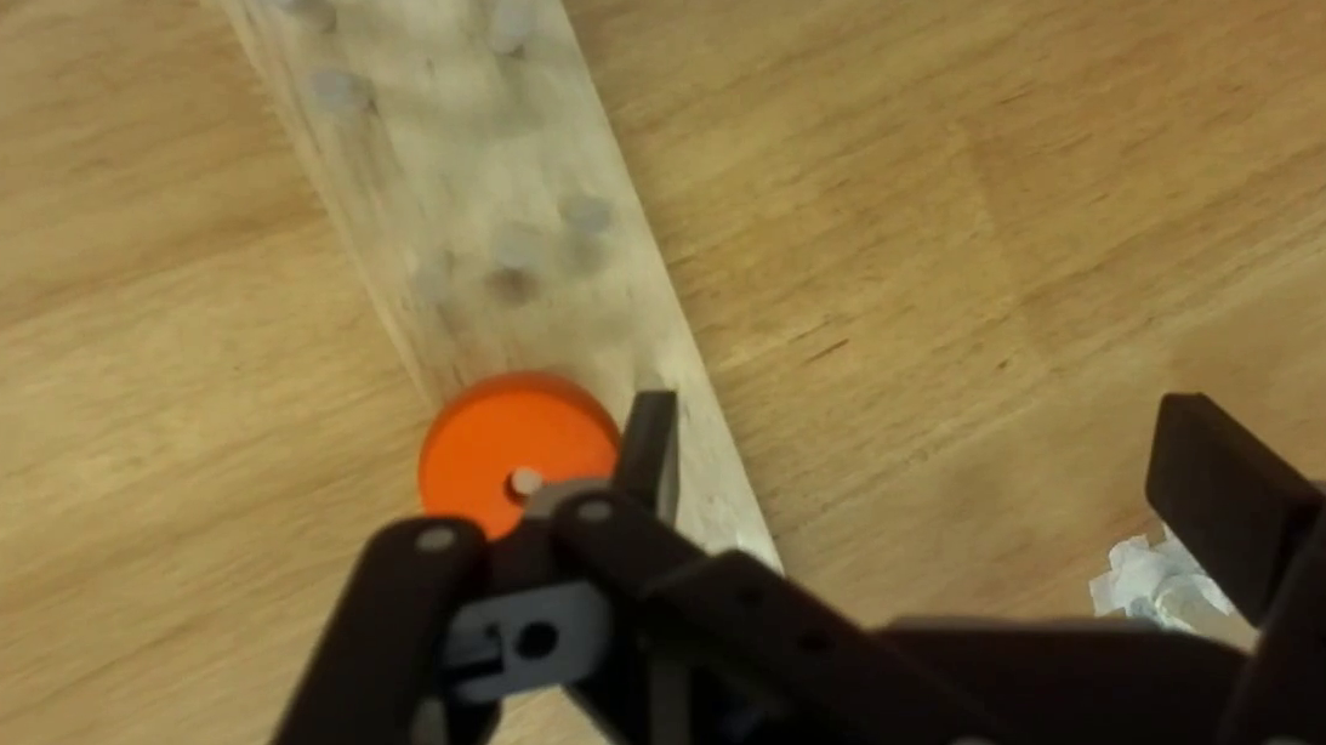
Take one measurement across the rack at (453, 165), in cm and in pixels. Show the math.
True size ≈ 5.5 cm
Edges: (360, 279), (619, 147)
Size in pixels = sqrt((619 - 360)^2 + (279 - 147)^2) = 291 px
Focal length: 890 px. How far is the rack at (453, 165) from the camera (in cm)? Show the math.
Depth = focal length * true size / size in pixels = 890 * 5.5 / 291 = 16.8 cm
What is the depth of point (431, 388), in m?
0.179
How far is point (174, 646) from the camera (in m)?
0.179
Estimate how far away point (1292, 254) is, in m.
0.243
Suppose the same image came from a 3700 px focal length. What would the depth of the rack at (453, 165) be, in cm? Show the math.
Depth = focal length * true size / size in pixels = 3700 * 5.5 / 291 = 69.9 cm
